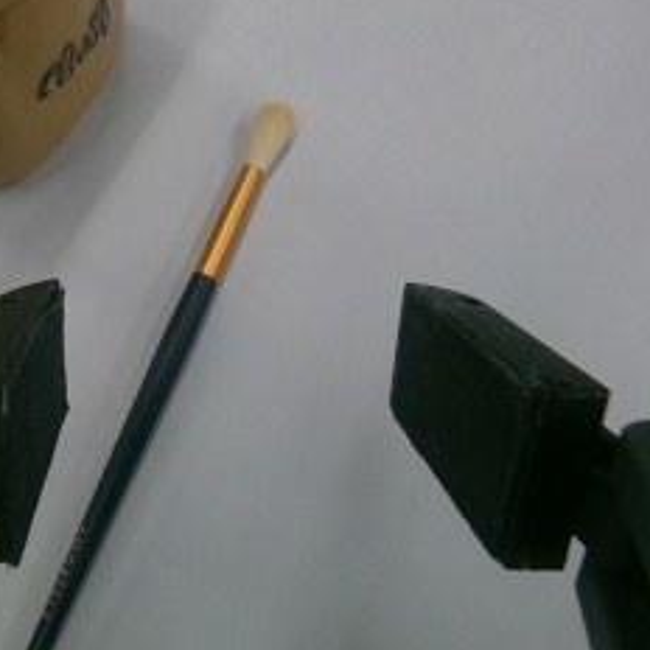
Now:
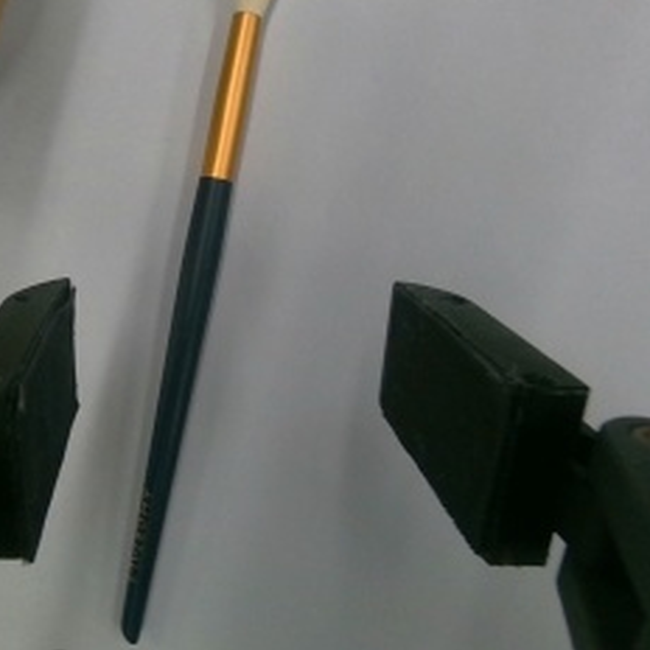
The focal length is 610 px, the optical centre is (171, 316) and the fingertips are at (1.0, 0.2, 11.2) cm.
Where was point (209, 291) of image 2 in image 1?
[183, 354]
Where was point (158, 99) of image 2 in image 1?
[174, 211]
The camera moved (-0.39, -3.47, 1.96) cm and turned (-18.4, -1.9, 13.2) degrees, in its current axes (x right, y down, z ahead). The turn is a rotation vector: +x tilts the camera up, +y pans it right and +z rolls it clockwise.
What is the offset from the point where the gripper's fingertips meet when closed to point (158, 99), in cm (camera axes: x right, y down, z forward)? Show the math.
In image 1: (174, 211)
Lens distortion: small
Without the rotation = (174, 211) rotated by (18.4, 1.9, -13.2) degrees = (144, -9)
Shift in y = -9 − 99 = -108 px
Pixels from centre = -9 − 316 = -325 px
Depth = (focal length × move down − pixels from centre × move ahead) / shift = (610 × (-3.47) − (-325) × 1.96) / (-108) = (-2116.7 − (-637)) / (-108) = -1479.7 / (-108) = 13.7 cm
Right of the camera = (x − centre x) × depth / focal length = (158 − 171) × 13.7 / 610 = -0.3 cm
Down from the camera = (y − centre y) × depth / focal length = (99 − 316) × 13.7 / 610 = -4.9 cm
Offset = (right, down, depth) − fingertips = (-0.3, -4.9, 13.7) − (1.0, 0.2, 11.2) = (-1.3, -5.1, 2.5) cm
Would the fingertips close on that exact spot? no
